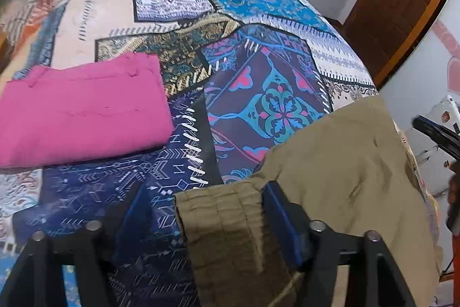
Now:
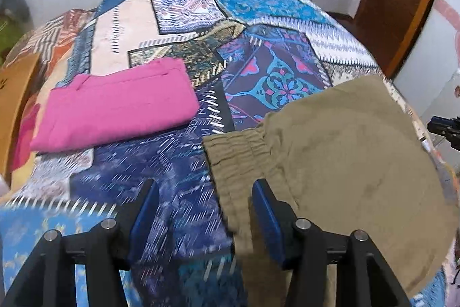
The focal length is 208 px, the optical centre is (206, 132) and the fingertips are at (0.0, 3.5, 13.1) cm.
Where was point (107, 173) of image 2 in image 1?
[55, 214]
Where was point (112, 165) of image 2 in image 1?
[61, 205]
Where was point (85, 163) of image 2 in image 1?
[33, 188]
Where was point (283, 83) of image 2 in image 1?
[280, 103]
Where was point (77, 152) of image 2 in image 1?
[26, 171]
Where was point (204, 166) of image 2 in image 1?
[175, 225]
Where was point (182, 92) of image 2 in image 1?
[153, 103]
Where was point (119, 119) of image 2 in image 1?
[73, 135]
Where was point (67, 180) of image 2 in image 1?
[11, 220]
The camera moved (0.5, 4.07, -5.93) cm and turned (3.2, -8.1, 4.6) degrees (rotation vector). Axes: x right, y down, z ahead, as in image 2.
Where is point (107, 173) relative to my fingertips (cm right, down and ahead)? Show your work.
Match in image 1: (55, 214)
Lens distortion: too large to triangulate
Depth by eye: about 19.7 cm
Right of the camera: about -10.3 cm
Down from the camera: about 4.2 cm
From the fingertips = (right, down, depth) - fingertips = (-10.3, 4.2, 19.7) - (0.0, 3.5, 13.1) = (-10.3, 0.7, 6.6) cm
If I closed now, would that point be between the fingertips? no
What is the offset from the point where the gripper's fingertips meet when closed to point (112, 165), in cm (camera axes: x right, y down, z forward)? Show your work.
Match in image 1: (61, 205)
Lens distortion: too large to triangulate
Depth by eye: about 20.2 cm
Right of the camera: about -9.9 cm
Down from the camera: about 3.5 cm
From the fingertips = (right, down, depth) - fingertips = (-9.9, 3.5, 20.2) - (0.0, 3.5, 13.1) = (-9.9, 0.0, 7.1) cm
If I closed now, would that point be between the fingertips? no
